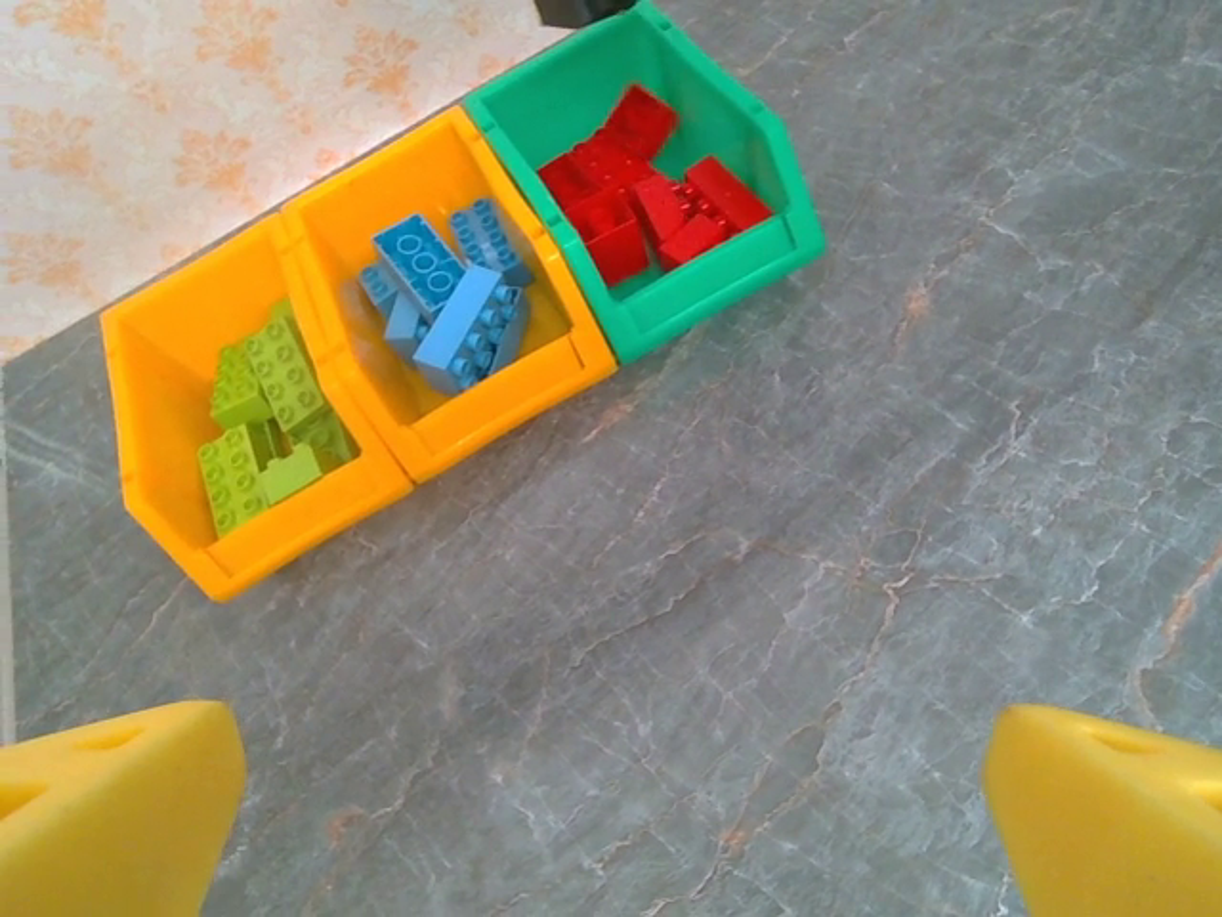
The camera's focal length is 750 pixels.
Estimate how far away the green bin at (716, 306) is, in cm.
36.8
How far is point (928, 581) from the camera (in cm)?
32.4
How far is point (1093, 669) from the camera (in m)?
0.294
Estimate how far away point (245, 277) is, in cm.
43.8
